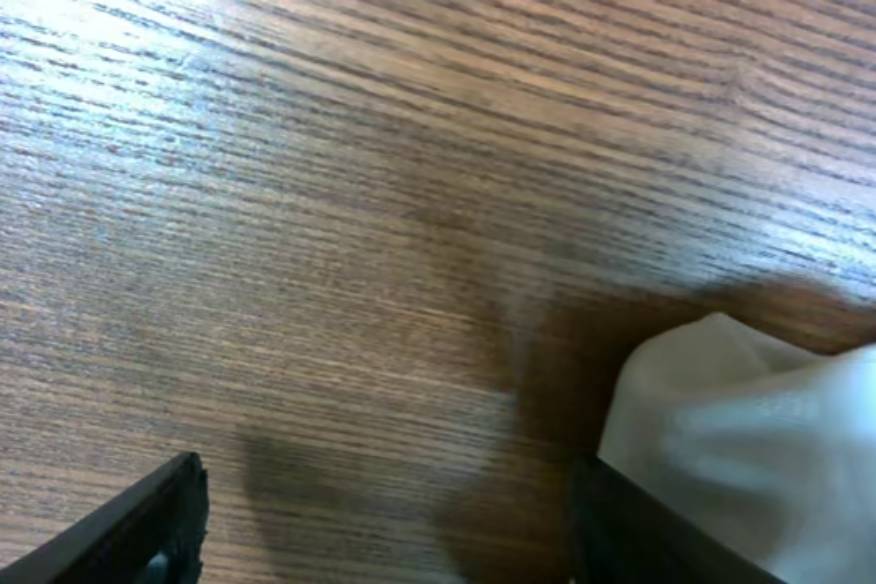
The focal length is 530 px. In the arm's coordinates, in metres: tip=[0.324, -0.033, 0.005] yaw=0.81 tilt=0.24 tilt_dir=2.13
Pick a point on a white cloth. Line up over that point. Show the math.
White cloth: pixel (756, 432)
Where the gripper would land: (382, 432)
Error right in the picture ~ 0.081 m
Error up in the picture ~ 0.000 m
Picture right, in the arm's axes = (cos(yaw), sin(yaw)) = (cos(0.81), sin(0.81)) = (0.689, 0.724)
Picture up, in the arm's axes = (-sin(yaw), cos(yaw)) = (-0.724, 0.689)
Move = error right * picture right + error up * picture up = 0.081 * (0.689, 0.724) + 0.000 * (-0.724, 0.689) = (0.056, 0.059) m
Target = tip + move = (0.324, -0.033) + (0.056, 0.059) = (0.380, 0.026) m
Distance to move = sqrt(0.056**2 + 0.059**2) = 0.081 m
Already lined up (within 0.02 m)? 0.081 >= 0.02, so no
